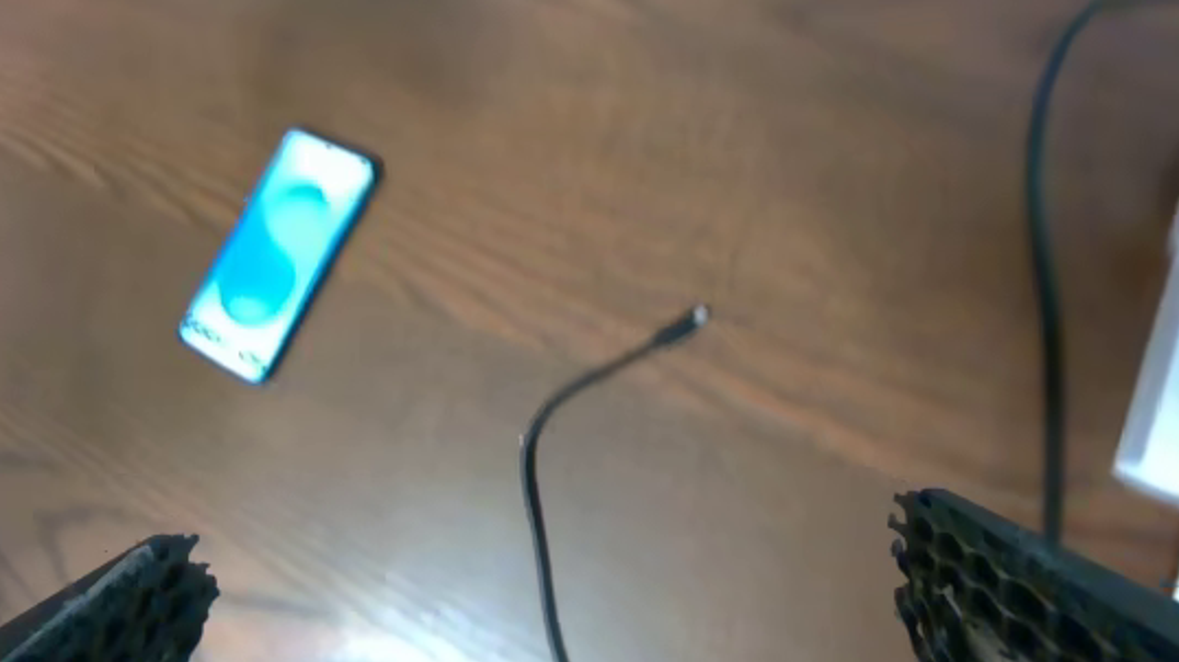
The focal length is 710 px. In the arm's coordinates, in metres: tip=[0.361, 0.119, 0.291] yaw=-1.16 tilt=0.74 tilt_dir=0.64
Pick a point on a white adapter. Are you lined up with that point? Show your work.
White adapter: at (1173, 450)
Spot straight below the gripper: (636, 539)
Gap right in the image ≈ 0.237 m
Gap up in the image ≈ 0.041 m
Image right, in the arm's axes = (cos(yaw), sin(yaw)) = (cos(-1.16), sin(-1.16)) = (0.399, -0.917)
Image up, in the arm's axes = (-sin(yaw), cos(yaw)) = (0.917, 0.399)
Move = gap right · image right + gap up · image up = 0.237 · (0.399, -0.917) + 0.041 · (0.917, 0.399) = (0.132, -0.201) m
Goal = tip + move = (0.361, 0.119) + (0.132, -0.201) = (0.493, -0.082) m
Distance to move = √(0.132² + (-0.201)²) = 0.240 m
Lined up (within 0.02 m)? 0.240 ≥ 0.02, so no
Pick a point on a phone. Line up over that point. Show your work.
Phone: at (305, 202)
Spot straight below the gripper: (636, 539)
Gap right in the image ≈ -0.201 m
Gap up in the image ≈ 0.202 m
Image right, in the arm's axes = (cos(yaw), sin(yaw)) = (cos(-1.16), sin(-1.16)) = (0.399, -0.917)
Image up, in the arm's axes = (-sin(yaw), cos(yaw)) = (0.917, 0.399)
Move = gap right · image right + gap up · image up = -0.201 · (0.399, -0.917) + 0.202 · (0.917, 0.399) = (0.105, 0.265) m
Goal = tip + move = (0.361, 0.119) + (0.105, 0.265) = (0.466, 0.384) m
Distance to move = √(0.105² + 0.265²) = 0.285 m
Lined up to begin with (within 0.02 m)? 0.285 ≥ 0.02, so no
